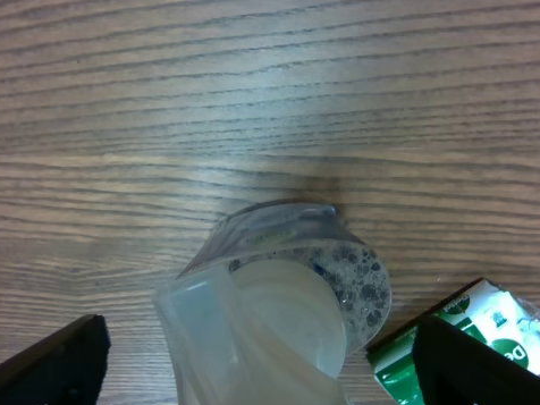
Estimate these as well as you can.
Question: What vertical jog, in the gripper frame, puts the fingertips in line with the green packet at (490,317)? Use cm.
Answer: 7.1 centimetres down

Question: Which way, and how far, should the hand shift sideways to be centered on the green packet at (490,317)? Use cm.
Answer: 13.0 centimetres right

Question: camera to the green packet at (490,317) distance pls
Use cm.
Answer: roughly 20.2 centimetres

